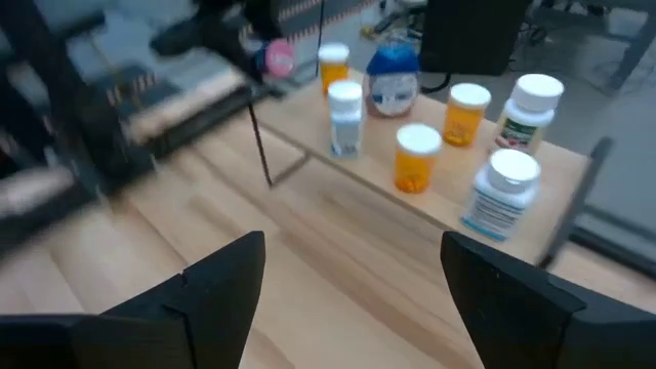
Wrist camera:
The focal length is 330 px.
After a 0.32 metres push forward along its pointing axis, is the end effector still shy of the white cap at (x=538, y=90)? no
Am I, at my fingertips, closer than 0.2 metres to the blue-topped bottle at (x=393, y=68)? no
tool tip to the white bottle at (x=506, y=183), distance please 0.22 metres
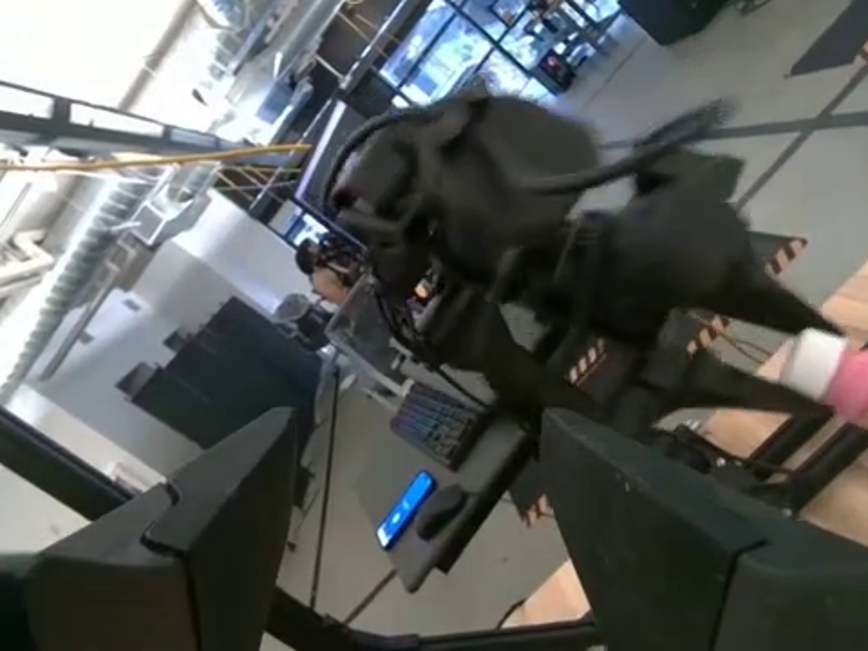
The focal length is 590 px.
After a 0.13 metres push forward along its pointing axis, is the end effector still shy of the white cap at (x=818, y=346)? yes
